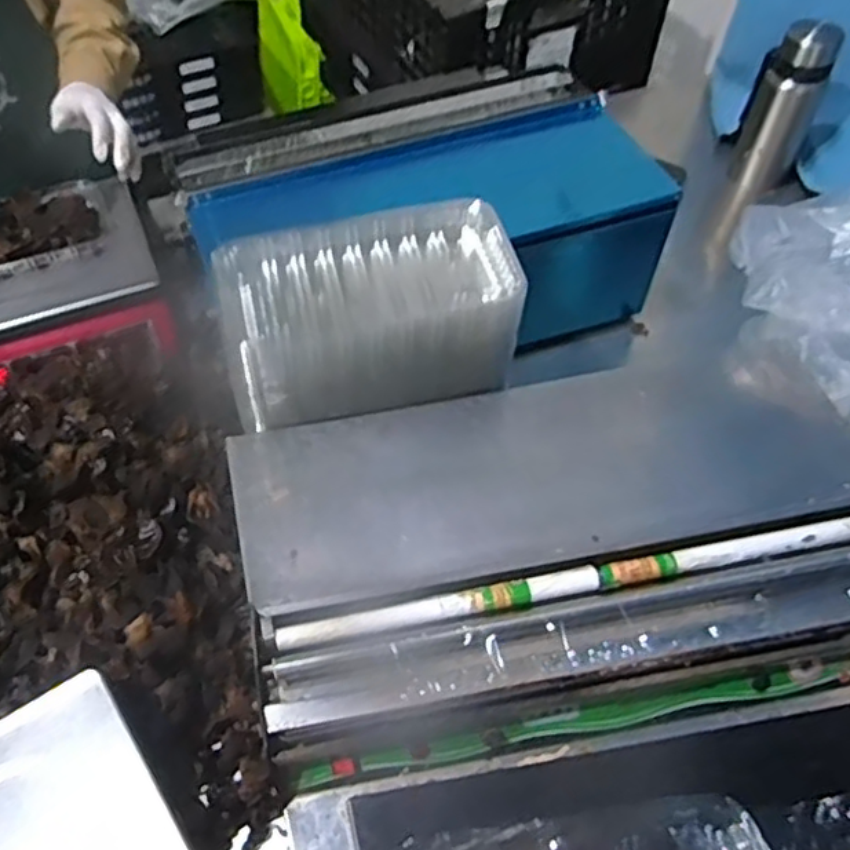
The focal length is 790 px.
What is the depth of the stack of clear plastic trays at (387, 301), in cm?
67.8
